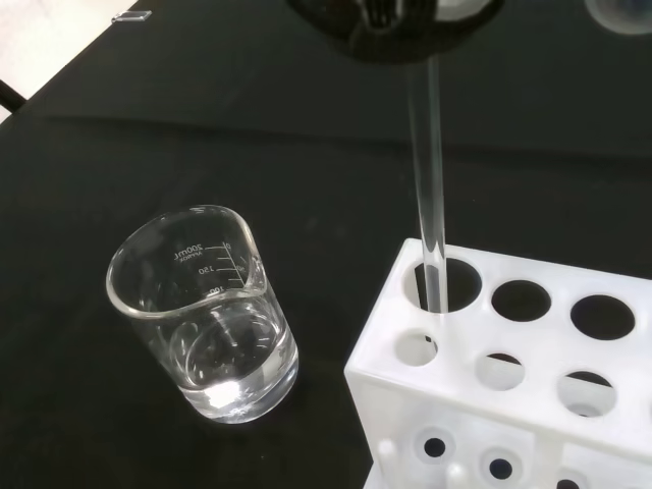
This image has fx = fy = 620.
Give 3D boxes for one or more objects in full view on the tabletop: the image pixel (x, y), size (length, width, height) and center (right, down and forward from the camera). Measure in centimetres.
clear glass beaker: [193, 283]; [6.8, 6.4, 9.9]; [-5.6, 3.9, 31.3] cm

